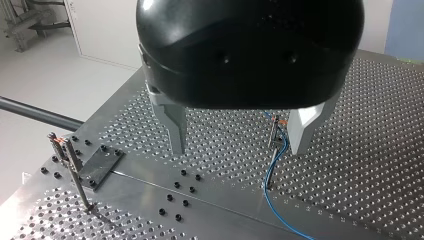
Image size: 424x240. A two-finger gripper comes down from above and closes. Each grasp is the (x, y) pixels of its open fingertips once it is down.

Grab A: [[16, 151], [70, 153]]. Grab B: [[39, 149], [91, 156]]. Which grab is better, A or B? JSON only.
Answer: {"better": "B", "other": "finger_hits_object"}

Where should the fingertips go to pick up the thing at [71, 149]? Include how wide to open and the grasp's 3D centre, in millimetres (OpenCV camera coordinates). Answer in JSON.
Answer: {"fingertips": [[57, 161], [73, 145]], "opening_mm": 32, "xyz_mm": [-206, 37, 424]}

